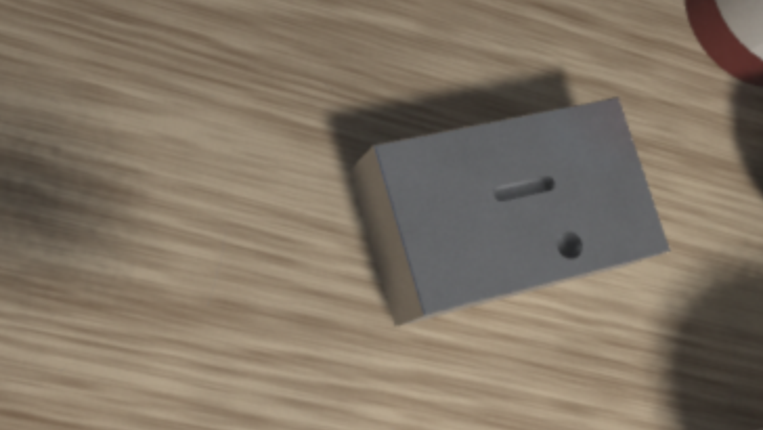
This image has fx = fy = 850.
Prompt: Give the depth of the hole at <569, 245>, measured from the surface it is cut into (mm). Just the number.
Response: 7

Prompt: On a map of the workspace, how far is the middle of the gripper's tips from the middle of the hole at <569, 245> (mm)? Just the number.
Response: 139

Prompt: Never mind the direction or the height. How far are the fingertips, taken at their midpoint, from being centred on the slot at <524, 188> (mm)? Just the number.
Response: 141

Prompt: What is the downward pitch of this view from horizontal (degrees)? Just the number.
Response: 66

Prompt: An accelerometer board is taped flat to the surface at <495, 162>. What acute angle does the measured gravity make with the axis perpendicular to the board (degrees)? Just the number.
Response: 0

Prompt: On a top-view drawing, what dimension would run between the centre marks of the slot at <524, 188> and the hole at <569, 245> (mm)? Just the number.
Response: 22

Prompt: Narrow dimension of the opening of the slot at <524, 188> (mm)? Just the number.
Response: 5

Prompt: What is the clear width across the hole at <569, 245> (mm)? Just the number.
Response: 9

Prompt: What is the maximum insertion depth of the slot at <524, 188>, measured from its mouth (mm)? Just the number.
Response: 5

